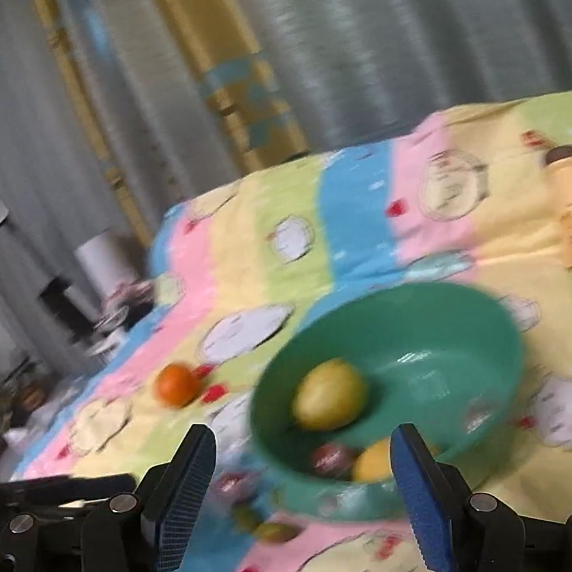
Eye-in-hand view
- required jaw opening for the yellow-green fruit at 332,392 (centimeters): 6.7
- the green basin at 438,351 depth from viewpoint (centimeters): 32.2
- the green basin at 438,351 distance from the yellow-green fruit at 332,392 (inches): 4.2
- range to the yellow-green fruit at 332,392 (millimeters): 301
